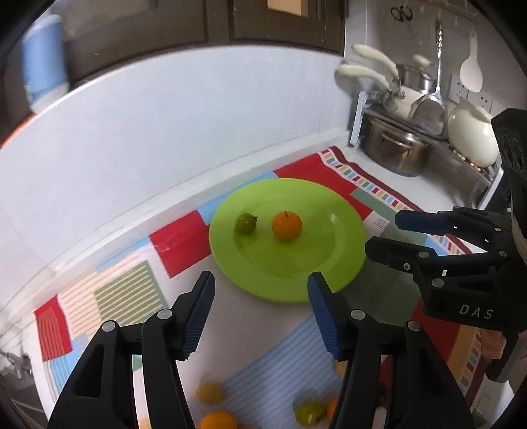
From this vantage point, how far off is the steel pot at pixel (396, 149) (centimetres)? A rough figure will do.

~37 cm

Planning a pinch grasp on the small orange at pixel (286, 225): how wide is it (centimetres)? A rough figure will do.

~4 cm

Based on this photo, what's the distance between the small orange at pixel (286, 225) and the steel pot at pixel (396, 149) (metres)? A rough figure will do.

~0.34 m

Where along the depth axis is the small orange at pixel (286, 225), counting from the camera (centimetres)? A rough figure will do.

~25 cm

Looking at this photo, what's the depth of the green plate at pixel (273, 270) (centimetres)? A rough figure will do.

~24 cm

